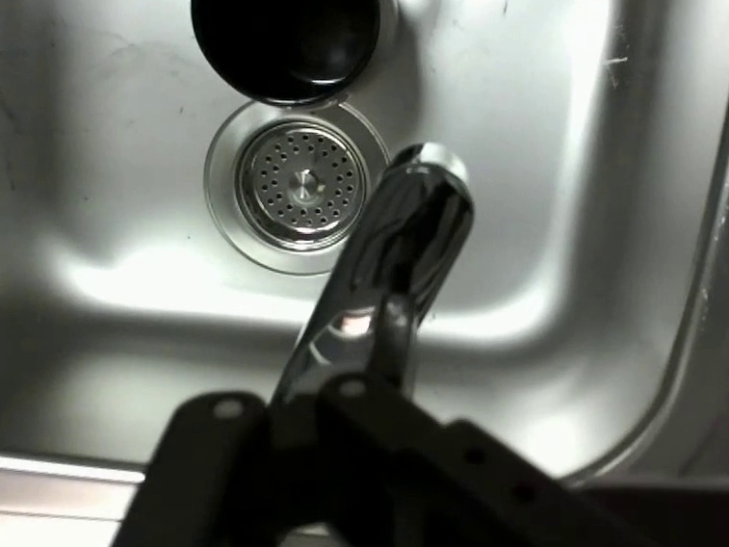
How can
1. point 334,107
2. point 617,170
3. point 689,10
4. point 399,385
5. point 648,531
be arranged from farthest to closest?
point 334,107
point 617,170
point 689,10
point 399,385
point 648,531

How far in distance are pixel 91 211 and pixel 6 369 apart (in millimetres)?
113

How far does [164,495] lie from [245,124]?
0.40m

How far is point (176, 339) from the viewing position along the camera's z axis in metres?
0.50

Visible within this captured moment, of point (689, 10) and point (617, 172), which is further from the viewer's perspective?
point (617, 172)

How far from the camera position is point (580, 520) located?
77 millimetres

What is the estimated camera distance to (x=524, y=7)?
0.42m

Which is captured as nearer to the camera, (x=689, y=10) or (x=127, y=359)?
(x=689, y=10)

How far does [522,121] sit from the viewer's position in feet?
1.45

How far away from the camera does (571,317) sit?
45.0cm

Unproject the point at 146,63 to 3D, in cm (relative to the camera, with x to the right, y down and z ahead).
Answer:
(-13.5, -13.3, 46.3)

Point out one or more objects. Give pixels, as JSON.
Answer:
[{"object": "faucet nozzle", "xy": [401, 241]}]

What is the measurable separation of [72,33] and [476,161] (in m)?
0.26

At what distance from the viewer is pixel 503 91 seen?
44.0 cm

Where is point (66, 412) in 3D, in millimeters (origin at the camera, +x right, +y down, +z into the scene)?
(-159, 75, 412)

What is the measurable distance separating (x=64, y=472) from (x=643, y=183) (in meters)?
0.34

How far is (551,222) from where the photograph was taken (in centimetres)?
45.3

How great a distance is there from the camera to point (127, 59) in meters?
0.46
